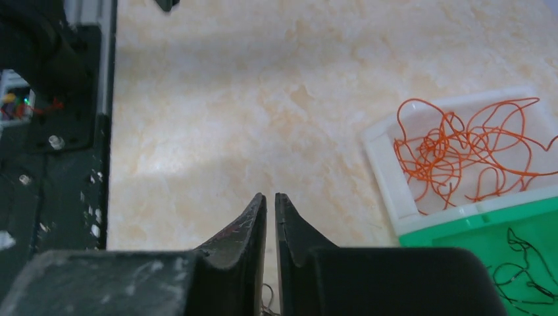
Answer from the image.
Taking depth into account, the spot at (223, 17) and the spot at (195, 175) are 25.7 cm apart.
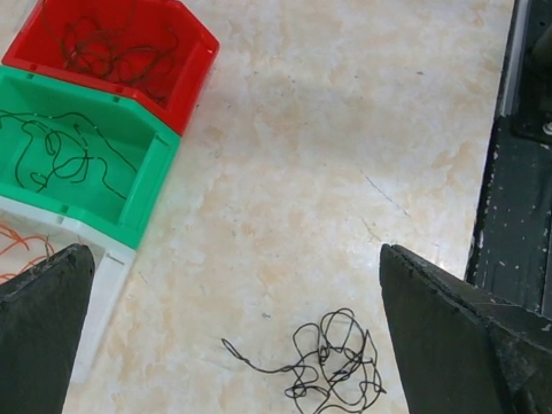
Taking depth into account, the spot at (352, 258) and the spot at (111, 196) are 24.4 cm apart.
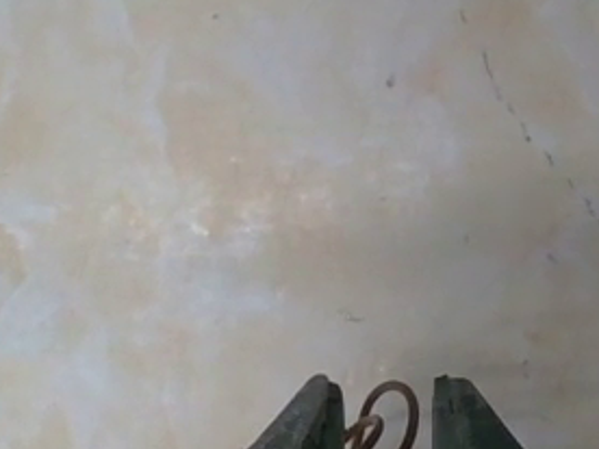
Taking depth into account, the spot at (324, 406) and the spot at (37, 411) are 8.9 cm apart.
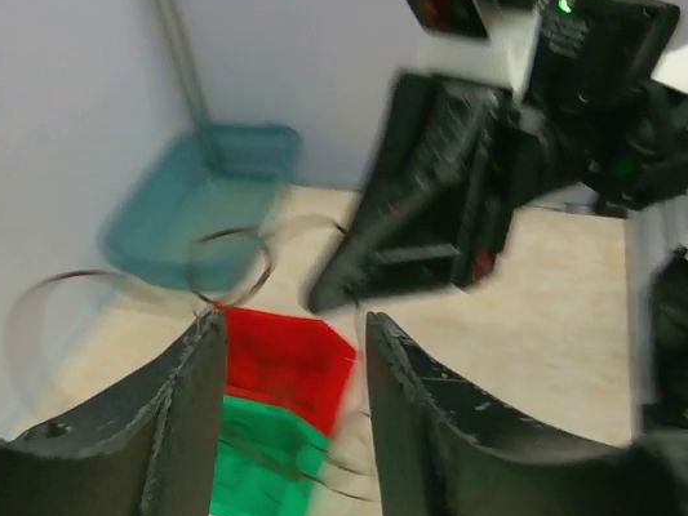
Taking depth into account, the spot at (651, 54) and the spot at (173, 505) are 30.9 cm apart.
